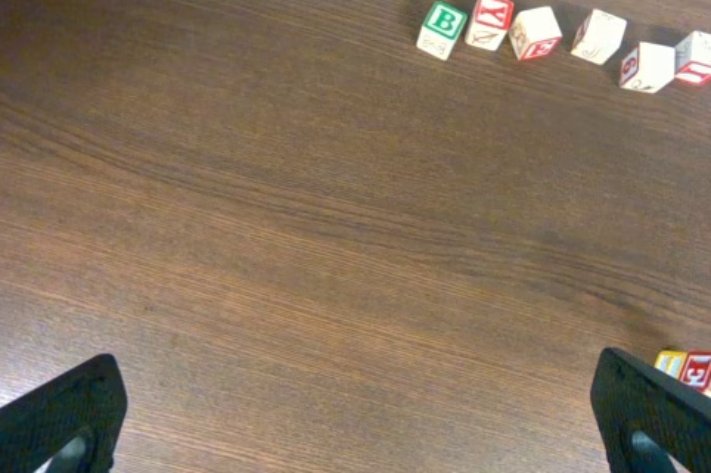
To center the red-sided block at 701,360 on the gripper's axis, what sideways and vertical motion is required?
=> Right 9.2 inches, then down 6.5 inches.
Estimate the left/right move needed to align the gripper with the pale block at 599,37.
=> Right 8.0 inches.
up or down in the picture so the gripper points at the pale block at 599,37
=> Up.
